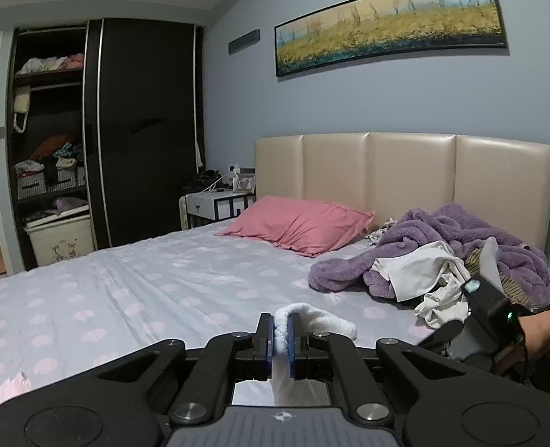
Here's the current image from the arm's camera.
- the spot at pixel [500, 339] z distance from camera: 23.6 centimetres
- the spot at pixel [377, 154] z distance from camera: 141.5 centimetres
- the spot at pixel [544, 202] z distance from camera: 85.6 centimetres
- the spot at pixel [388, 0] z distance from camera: 119.5 centimetres
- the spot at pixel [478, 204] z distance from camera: 108.0 centimetres
